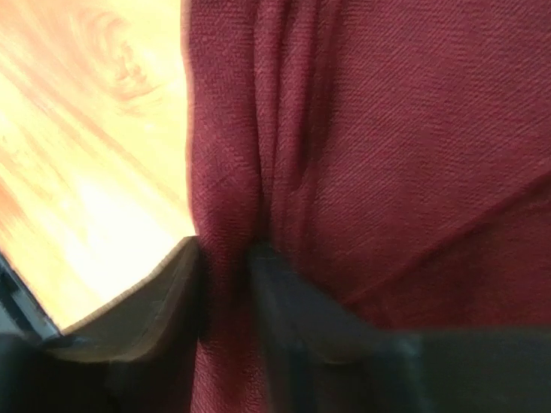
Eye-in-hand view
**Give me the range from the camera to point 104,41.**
Around 190 millimetres.

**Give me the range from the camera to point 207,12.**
Around 125 millimetres.

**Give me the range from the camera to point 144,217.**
Around 197 millimetres.

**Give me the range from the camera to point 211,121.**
Around 132 millimetres.

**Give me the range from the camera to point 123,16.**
Around 180 millimetres.

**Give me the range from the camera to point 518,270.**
Around 116 millimetres.

